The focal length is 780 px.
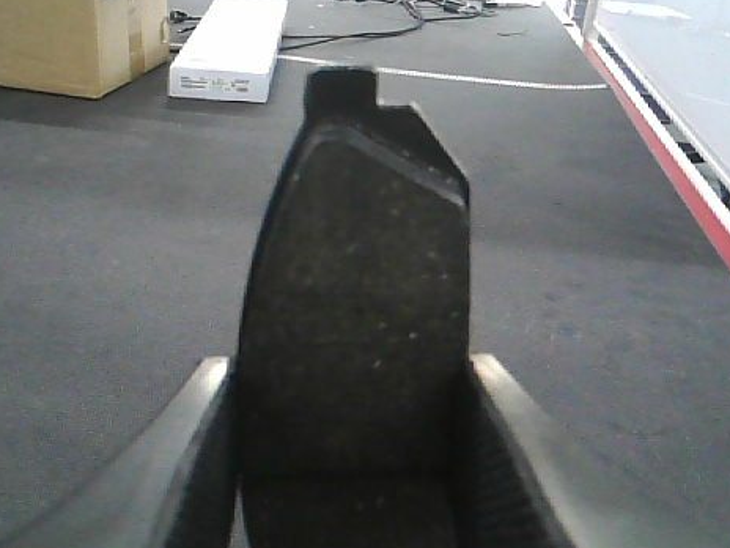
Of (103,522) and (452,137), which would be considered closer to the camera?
(103,522)

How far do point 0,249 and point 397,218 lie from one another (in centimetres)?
63.9

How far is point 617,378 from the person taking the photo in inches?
22.96

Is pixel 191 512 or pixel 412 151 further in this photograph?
pixel 412 151

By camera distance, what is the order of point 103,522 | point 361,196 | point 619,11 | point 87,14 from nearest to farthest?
point 103,522, point 361,196, point 87,14, point 619,11

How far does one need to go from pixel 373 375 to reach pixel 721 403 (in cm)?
51.8

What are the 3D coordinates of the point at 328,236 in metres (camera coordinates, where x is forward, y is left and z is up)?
(0.117, 0.006, 0.006)

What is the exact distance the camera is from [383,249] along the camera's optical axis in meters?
0.118

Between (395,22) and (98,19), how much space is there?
2.742 feet

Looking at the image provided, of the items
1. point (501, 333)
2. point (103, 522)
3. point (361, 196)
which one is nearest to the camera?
point (103, 522)

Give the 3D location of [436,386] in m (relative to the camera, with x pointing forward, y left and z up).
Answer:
(0.123, -0.011, -0.017)

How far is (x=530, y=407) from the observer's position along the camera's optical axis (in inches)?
4.30

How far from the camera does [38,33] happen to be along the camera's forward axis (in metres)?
1.006

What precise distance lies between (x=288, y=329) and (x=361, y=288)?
0.042 feet

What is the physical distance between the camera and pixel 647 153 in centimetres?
103.4

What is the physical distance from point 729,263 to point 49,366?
615 millimetres

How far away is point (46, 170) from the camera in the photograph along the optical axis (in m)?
0.825

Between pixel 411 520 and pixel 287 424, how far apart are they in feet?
0.084

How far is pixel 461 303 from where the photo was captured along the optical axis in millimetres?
120

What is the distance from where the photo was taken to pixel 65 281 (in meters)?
0.634

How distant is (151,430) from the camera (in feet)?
0.336

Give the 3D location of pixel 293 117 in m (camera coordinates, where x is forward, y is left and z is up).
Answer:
(1.046, 0.098, 0.214)

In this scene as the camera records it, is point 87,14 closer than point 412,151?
No
